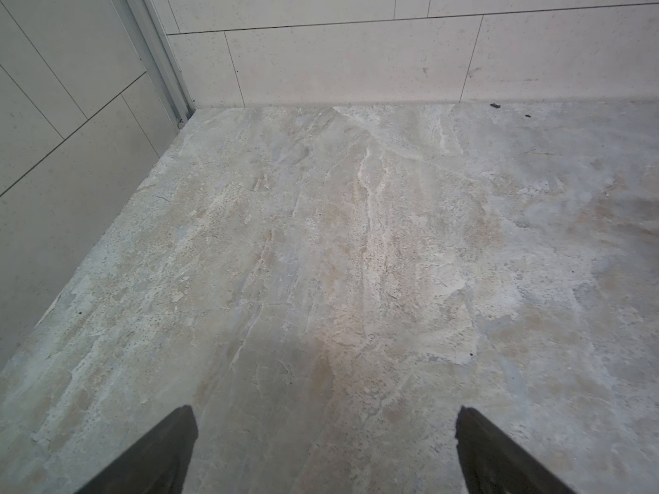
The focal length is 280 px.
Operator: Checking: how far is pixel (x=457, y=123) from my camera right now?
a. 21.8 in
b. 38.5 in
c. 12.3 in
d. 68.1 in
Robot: c. 12.3 in
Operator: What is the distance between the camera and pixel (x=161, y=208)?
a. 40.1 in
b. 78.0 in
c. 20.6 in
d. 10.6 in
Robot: d. 10.6 in
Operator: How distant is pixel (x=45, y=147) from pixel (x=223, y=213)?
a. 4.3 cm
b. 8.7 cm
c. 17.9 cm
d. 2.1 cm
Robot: c. 17.9 cm
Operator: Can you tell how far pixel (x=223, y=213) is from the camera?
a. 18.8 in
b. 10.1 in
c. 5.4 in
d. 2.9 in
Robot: b. 10.1 in
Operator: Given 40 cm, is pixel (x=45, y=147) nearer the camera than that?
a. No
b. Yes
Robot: b. Yes
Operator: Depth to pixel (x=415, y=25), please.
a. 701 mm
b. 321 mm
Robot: b. 321 mm
